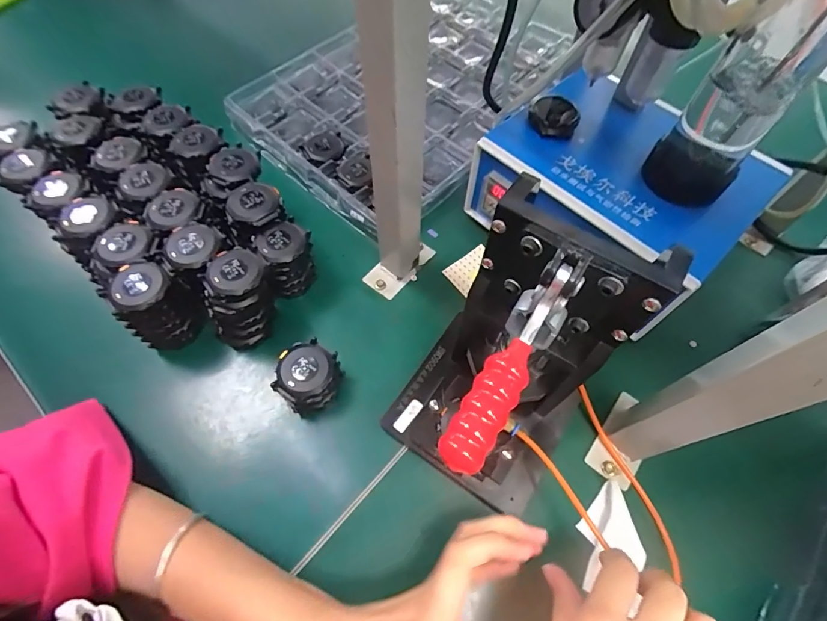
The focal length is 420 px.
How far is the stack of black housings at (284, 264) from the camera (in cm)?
41.2
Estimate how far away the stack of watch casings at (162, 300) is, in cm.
37.5
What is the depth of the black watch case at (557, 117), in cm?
40.1
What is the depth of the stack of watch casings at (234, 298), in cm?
38.3
